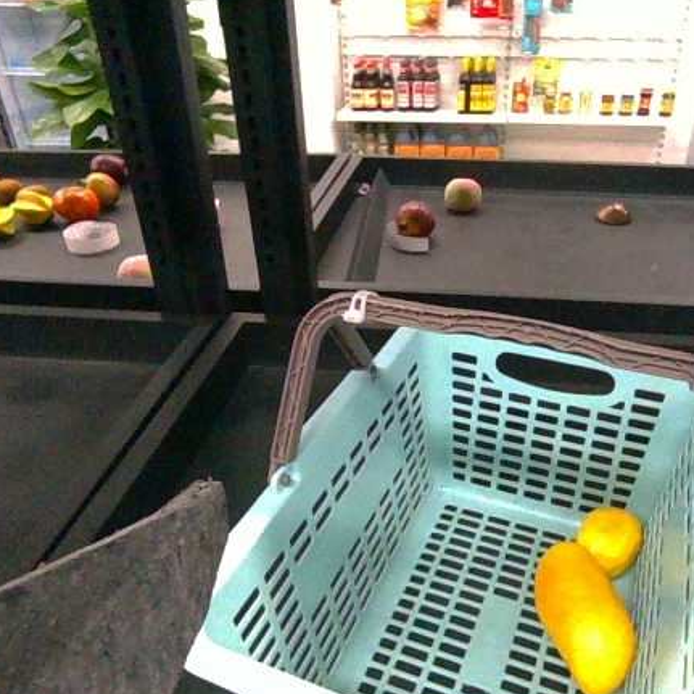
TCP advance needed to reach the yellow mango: 9.8 inches
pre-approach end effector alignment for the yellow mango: right by 4.7 inches, then down by 13.9 inches
